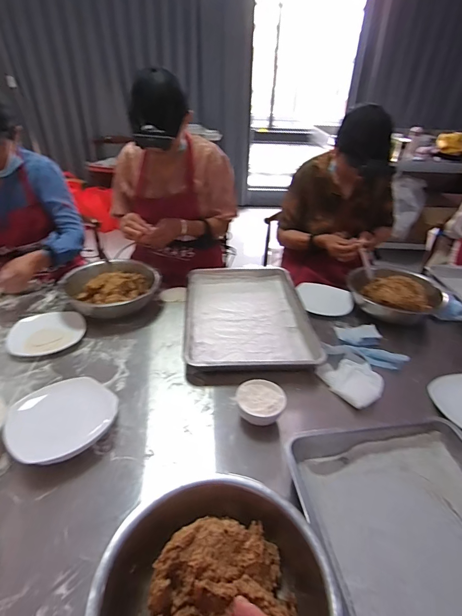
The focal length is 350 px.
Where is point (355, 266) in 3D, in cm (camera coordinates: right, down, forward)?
(39.1, -13.1, 109.6)

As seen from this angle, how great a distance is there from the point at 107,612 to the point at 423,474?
50.7 centimetres

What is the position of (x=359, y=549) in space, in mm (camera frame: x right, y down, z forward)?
(185, 347, 503)

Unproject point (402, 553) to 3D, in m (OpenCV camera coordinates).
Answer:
(0.244, 0.351, 0.499)

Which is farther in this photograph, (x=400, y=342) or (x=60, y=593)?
(x=400, y=342)

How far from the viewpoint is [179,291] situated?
1075 mm

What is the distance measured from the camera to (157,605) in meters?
0.399

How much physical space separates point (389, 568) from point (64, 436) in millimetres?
531

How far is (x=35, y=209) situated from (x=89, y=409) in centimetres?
76.4

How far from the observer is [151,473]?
599 millimetres

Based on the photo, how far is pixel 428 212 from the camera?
86.32 inches

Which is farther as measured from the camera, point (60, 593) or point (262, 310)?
point (262, 310)

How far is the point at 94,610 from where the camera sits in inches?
14.99

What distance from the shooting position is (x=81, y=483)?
1.910ft

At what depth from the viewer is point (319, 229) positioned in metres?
1.263

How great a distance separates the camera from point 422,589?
465 millimetres

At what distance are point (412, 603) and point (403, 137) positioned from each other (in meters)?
2.225

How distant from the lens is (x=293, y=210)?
1274mm

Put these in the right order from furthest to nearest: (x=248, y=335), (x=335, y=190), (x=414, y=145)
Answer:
(x=414, y=145) > (x=335, y=190) > (x=248, y=335)

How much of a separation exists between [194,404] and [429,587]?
0.464 m

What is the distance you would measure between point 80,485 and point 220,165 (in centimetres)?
94.9

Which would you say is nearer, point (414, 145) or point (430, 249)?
point (430, 249)

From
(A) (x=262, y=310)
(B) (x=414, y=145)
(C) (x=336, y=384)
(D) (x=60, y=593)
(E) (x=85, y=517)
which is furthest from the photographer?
(B) (x=414, y=145)
